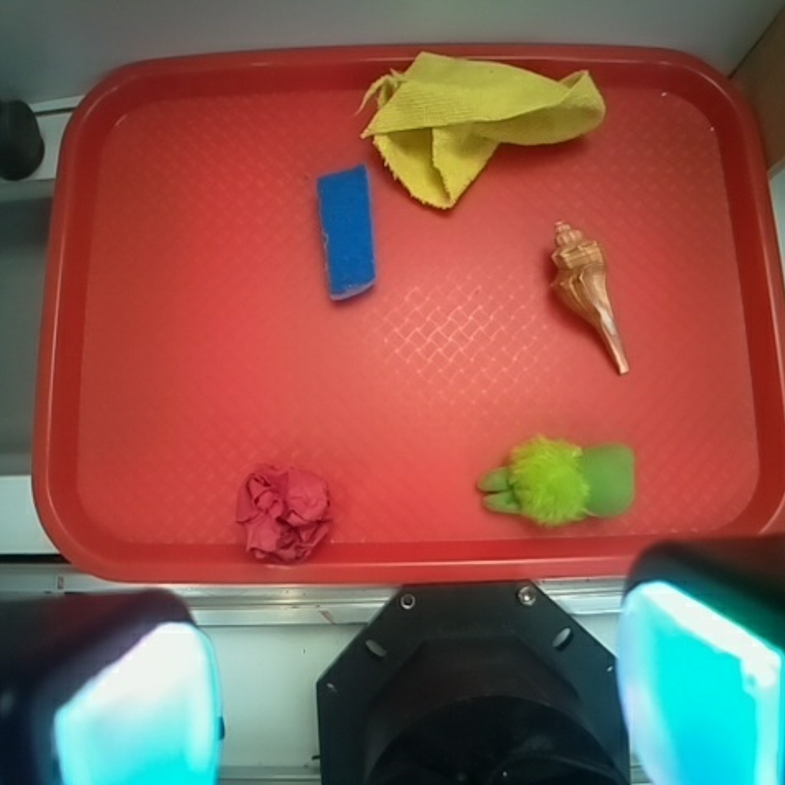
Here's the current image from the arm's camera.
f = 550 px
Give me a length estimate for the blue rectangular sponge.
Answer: 68 mm
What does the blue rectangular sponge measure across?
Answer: 27 mm
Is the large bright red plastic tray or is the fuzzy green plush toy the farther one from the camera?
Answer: The large bright red plastic tray
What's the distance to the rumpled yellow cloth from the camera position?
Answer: 278 mm
